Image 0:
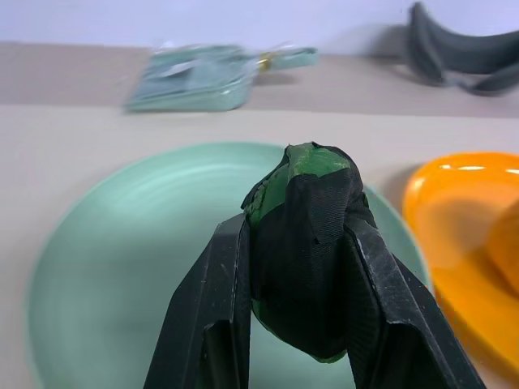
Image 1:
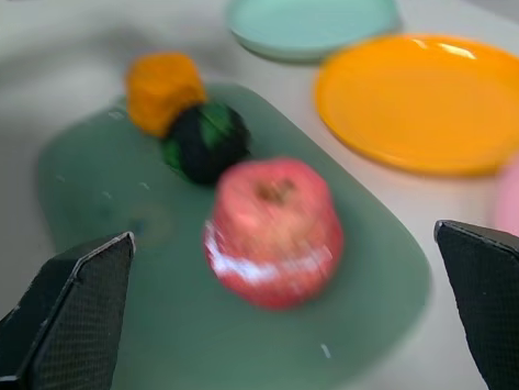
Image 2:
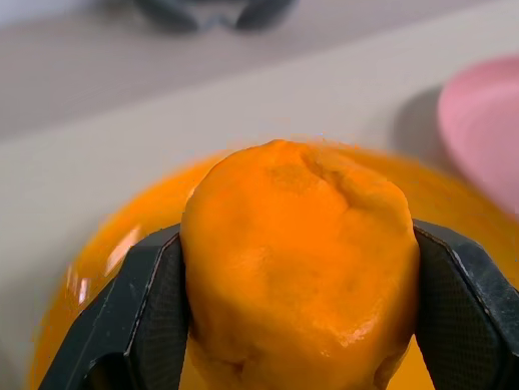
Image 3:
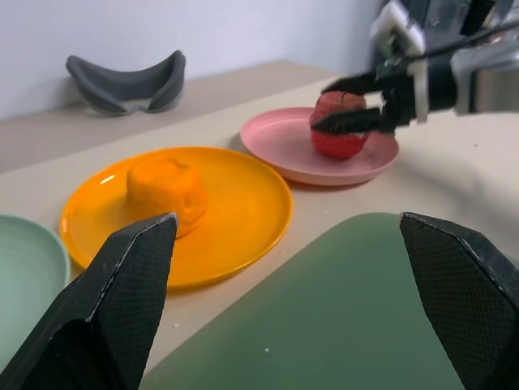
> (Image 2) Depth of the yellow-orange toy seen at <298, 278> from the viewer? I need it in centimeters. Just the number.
7.7
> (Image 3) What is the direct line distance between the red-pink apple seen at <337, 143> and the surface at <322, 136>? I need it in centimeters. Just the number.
1.8
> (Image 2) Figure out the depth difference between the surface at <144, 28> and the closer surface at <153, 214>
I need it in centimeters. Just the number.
18.3
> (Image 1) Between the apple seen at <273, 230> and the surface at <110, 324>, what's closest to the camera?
surface at <110, 324>
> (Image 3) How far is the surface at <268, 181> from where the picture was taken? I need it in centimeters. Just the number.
32.8
